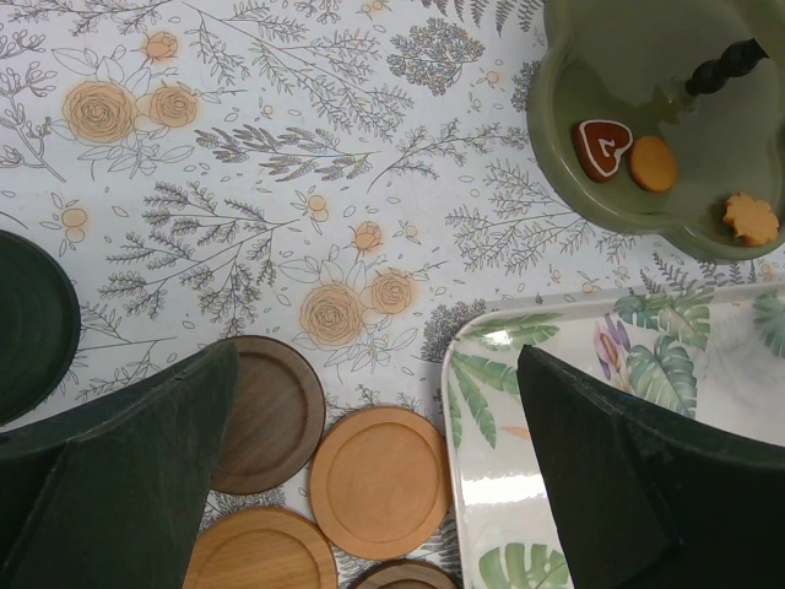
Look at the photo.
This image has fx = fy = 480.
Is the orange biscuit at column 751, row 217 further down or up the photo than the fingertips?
up
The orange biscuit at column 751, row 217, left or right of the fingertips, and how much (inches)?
11.2 in to the right
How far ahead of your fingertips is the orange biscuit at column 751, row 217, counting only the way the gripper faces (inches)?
approx. 8.0 in
